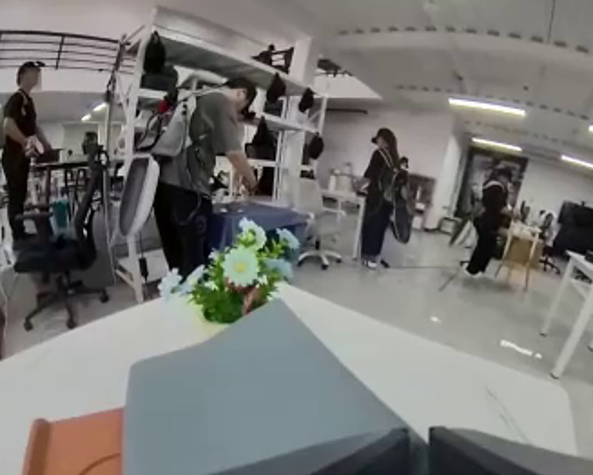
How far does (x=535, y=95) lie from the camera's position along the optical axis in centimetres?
297.3

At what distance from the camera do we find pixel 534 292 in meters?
2.584

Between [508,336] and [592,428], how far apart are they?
3.408 ft

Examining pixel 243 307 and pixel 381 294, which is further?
pixel 381 294

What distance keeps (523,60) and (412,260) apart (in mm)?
3020

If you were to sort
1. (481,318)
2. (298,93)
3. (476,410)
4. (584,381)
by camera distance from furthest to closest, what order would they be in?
(298,93), (481,318), (584,381), (476,410)

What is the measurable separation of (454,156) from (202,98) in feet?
16.141

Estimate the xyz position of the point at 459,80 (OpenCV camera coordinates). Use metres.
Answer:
(2.278, -2.627, 3.642)

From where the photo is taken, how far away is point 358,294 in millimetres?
2380

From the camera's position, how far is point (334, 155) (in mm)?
6036

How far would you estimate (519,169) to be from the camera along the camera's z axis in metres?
4.351

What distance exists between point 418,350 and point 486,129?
6107 millimetres

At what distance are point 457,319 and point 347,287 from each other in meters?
1.073

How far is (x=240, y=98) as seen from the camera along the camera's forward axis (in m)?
1.839

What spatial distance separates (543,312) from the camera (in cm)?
203.6

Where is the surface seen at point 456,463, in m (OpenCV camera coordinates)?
(0.046, 0.073, 0.058)

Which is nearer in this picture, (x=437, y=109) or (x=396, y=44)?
(x=396, y=44)

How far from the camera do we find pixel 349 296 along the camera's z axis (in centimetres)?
235.1

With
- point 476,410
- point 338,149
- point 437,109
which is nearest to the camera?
point 476,410

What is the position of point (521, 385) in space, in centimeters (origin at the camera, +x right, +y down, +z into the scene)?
(31.0, 21.0, 26.1)

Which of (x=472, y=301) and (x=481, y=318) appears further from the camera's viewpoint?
(x=472, y=301)

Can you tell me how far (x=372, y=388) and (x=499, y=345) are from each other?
6.406ft

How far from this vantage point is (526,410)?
0.703 ft
